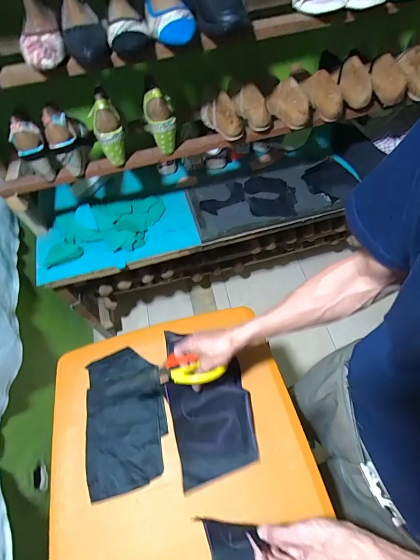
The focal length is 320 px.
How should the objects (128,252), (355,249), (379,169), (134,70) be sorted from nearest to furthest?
(379,169) → (134,70) → (128,252) → (355,249)

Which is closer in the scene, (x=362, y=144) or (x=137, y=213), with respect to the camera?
(x=137, y=213)

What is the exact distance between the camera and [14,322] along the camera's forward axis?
0.86 meters

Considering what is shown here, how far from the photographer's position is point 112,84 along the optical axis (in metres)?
0.78

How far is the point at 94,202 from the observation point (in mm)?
1038

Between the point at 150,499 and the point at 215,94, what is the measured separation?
1.13 m

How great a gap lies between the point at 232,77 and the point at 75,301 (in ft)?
3.04

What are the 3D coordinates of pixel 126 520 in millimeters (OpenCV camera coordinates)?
(-150, 433, 571)

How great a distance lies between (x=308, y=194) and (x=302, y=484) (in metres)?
0.85

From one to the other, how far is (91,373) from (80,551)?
30.9cm

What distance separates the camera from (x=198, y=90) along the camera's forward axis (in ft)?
3.16

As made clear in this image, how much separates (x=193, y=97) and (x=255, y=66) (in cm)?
23.2

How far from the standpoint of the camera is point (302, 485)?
57.1 cm

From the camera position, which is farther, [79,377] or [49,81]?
[79,377]

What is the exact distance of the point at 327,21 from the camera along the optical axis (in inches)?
26.01

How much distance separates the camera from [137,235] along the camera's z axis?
1.00 metres

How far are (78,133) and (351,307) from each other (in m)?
0.76

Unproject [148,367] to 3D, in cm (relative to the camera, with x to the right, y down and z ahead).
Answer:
(-13.7, 19.4, 70.0)

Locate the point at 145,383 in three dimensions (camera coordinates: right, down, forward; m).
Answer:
(-0.138, 0.222, 0.680)

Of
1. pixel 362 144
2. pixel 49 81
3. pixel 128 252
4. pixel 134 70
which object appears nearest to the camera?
pixel 49 81

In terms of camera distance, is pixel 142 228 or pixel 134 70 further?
pixel 142 228

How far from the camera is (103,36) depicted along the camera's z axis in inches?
24.73

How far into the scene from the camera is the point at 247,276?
1653 millimetres
